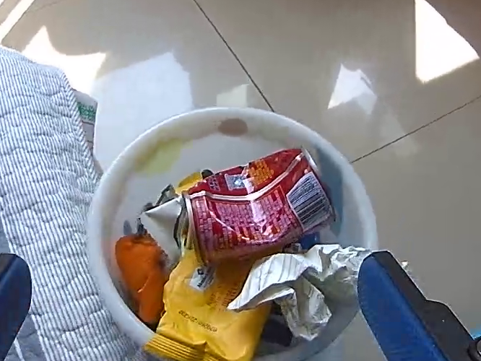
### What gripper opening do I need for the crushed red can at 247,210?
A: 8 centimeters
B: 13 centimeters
A

